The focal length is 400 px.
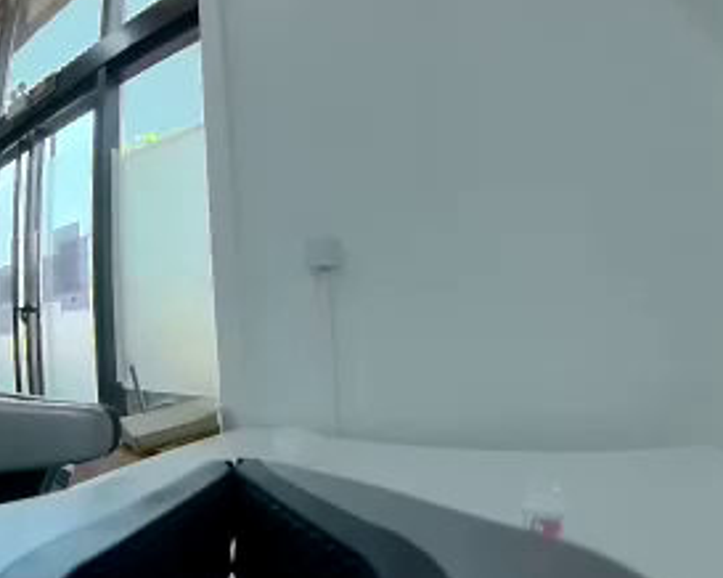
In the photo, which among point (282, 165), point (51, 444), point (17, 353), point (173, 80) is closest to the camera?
point (51, 444)

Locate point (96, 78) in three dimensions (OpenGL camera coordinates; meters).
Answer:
(-1.451, 1.229, -1.758)

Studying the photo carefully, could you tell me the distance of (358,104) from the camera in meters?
1.065

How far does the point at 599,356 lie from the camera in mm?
896

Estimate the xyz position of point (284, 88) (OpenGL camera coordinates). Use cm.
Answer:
(-21.3, 61.7, -113.0)

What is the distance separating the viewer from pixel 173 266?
65.30 inches

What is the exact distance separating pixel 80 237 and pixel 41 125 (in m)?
1.009

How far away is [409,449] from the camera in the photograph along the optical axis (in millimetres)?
925

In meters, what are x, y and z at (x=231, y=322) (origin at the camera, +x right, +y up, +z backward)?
(-0.387, -0.104, -1.161)

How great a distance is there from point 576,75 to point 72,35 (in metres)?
2.962

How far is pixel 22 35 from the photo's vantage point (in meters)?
2.270

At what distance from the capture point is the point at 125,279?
1.753 meters

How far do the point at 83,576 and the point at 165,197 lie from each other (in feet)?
6.274

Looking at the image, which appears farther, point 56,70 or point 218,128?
point 56,70

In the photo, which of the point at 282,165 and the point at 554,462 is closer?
the point at 554,462

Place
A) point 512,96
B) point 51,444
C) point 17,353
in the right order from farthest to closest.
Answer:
point 17,353
point 512,96
point 51,444

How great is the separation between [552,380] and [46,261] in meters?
2.558

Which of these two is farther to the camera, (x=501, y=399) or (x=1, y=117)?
(x=1, y=117)

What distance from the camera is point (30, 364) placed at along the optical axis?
1.905 metres

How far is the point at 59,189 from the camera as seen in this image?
6.246 ft

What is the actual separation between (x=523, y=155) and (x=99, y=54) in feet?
7.296

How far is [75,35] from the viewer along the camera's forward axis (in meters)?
1.955

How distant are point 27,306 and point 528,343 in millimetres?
2610
